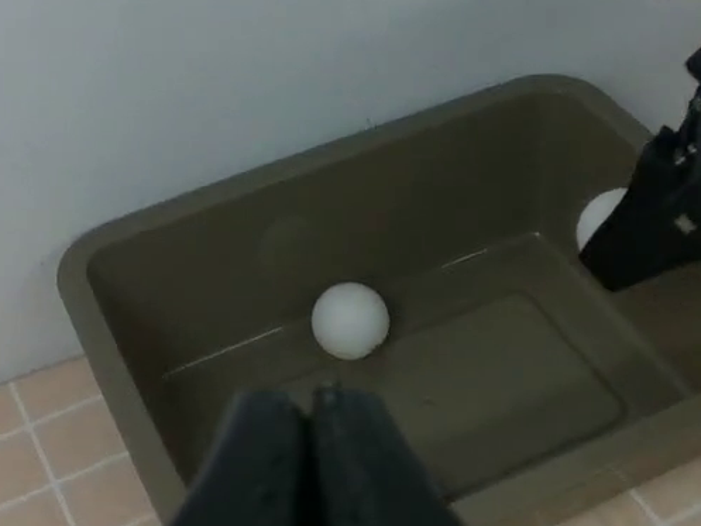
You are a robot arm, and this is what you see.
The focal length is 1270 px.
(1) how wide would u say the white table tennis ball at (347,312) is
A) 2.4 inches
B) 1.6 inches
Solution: B)
